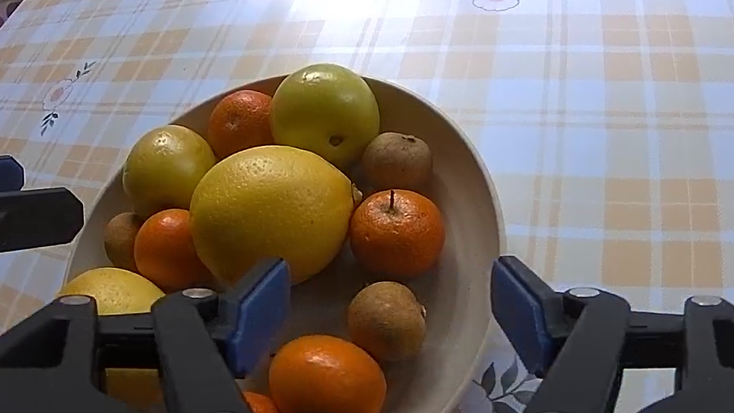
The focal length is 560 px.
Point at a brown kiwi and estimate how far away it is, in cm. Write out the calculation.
Position in the image: (384, 316)
Endpoints: (347, 322), (425, 322)
Apparent size = 425 − 347 = 78 px
Real size ≈ 2.6 cm
Depth = focal length × real size / apparent size = 560 × 2.6 / 78 = 18.7 cm
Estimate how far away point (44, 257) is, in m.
0.275
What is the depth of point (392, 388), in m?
0.185
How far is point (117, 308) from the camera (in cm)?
18.3
